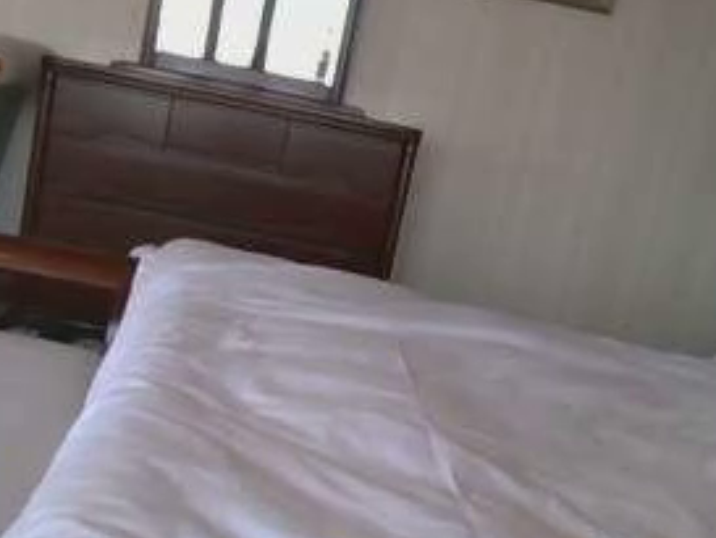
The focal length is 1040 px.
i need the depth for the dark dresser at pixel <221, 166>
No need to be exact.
It's about 10 feet away.
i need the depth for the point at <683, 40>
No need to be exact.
It's about 12 feet away.
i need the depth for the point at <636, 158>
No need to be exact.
It's about 12 feet away.
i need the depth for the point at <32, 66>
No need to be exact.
It's about 10 feet away.
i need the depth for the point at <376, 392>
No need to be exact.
It's about 3 feet away.
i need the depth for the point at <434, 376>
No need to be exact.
It's about 4 feet away.
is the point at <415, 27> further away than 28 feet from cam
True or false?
false
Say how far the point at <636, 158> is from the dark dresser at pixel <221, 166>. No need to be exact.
They're about 5 feet apart.
